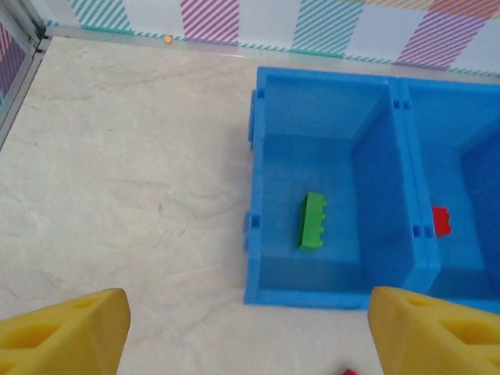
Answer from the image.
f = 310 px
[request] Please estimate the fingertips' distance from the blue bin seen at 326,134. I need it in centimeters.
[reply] The gap between the jaw tips and the blue bin seen at 326,134 is about 35.8 cm.
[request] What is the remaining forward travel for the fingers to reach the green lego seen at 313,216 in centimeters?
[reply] Measured along the approach axis, the fingertips are short of the green lego seen at 313,216 by 23.0 cm.
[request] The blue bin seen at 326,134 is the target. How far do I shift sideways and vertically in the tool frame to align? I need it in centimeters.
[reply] The in-plane displacement from the gripper axis to the blue bin seen at 326,134 amounts to 11.1 cm right and 4.5 cm down.
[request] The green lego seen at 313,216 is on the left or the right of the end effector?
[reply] The green lego seen at 313,216 lies to the gripper's right.
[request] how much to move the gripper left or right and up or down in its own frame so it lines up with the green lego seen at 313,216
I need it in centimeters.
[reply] Aligning the claw with the green lego seen at 313,216 in the end effector's frame takes 7.7 cm right and 10.9 cm down.
